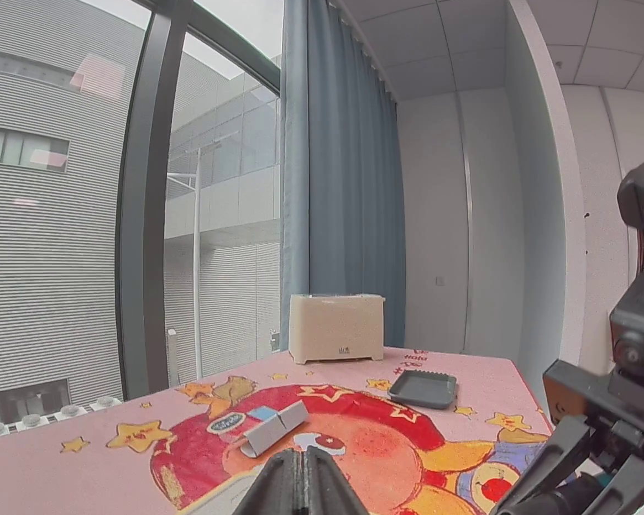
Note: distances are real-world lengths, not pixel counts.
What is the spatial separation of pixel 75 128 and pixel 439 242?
3.00m

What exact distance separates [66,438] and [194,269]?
0.77 meters

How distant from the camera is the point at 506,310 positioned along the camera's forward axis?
8.517 ft

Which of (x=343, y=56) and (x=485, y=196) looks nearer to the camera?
(x=343, y=56)

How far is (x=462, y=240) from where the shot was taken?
2828 mm

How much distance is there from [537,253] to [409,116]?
193.6cm

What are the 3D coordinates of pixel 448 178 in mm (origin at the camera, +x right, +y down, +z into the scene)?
(1306, -840, 2901)

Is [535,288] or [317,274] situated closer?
[317,274]

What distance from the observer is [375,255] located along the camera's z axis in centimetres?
216.4

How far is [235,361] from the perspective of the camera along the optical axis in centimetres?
110.9

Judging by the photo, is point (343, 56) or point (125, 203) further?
point (343, 56)

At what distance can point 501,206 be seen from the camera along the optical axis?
2649mm

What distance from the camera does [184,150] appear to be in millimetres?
950

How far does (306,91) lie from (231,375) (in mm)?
1244

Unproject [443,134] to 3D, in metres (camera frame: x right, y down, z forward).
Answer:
(1.286, -1.318, 2.912)

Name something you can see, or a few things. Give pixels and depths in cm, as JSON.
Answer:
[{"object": "toaster", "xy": [335, 326], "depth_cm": 68.1}]

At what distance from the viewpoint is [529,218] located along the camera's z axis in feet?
7.71

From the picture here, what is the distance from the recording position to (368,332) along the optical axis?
702 millimetres
